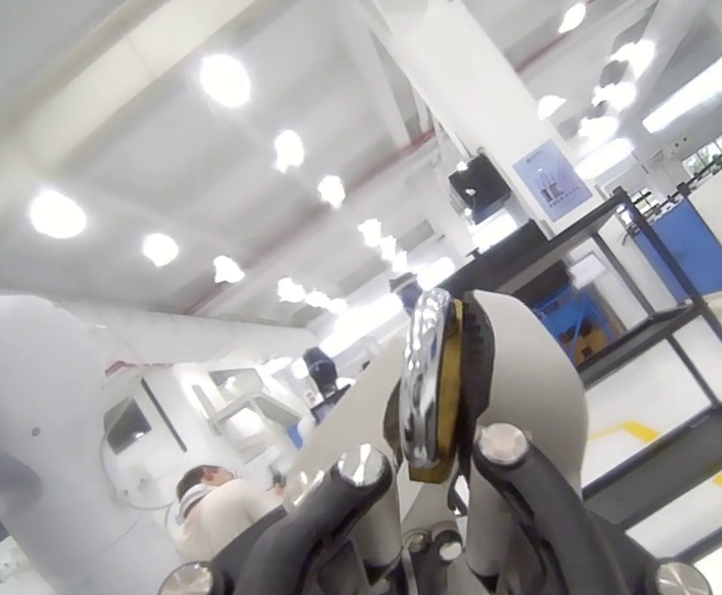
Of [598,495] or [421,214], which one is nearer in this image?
[598,495]

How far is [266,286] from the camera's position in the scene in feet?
21.267

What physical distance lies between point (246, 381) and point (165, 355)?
1.072 meters

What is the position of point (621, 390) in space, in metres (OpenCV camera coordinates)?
(1.787, 0.631, 3.064)

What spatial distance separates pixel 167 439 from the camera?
5913 mm

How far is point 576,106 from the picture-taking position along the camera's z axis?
6108mm

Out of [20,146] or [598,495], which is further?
[20,146]

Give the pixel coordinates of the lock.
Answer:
[421,392]

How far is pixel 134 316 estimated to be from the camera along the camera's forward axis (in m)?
5.850

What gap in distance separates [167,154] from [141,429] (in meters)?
3.294

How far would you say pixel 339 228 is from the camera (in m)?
6.304

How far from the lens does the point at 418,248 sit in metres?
6.244

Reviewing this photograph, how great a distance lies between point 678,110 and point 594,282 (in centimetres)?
284.0

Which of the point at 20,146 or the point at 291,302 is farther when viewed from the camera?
the point at 291,302

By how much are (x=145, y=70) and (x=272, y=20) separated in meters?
1.018

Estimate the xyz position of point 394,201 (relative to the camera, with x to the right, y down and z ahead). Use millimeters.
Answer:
(432, -1199, 6281)

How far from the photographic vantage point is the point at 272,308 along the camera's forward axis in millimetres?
6843

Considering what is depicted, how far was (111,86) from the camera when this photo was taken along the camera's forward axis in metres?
3.392
